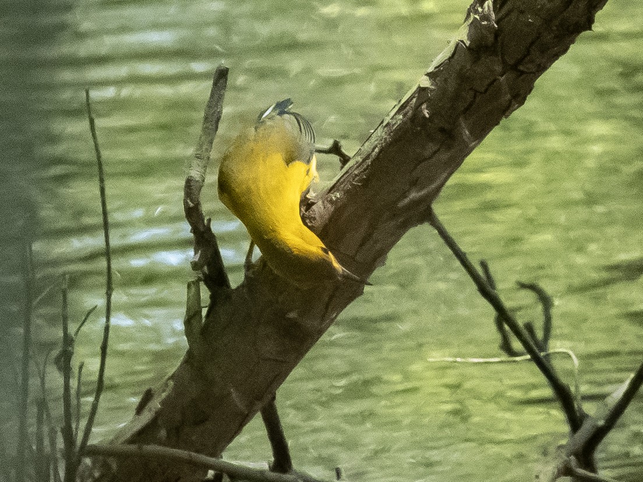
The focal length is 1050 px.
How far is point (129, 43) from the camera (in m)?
0.86
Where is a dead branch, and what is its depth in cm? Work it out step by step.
Location: (195, 185)
Edges: (210, 291), (220, 66)
Apparent size = √((220 - 210)² + (291 - 66)²) = 225 px
Real size ≈ 13.2 cm
Distance from the camera = focal length × real size / apparent size = 1050 × 13.2 / 225 = 61.6 cm
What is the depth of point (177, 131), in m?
0.88
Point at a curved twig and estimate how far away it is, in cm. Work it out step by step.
Location: (512, 326)
Edges: (430, 210), (580, 426)
Apparent size = √((580 - 430)² + (426 - 210)²) = 263 px
Real size ≈ 17.2 cm
Distance from the camera = focal length × real size / apparent size = 1050 × 17.2 / 263 = 68.7 cm
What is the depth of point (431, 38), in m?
0.84
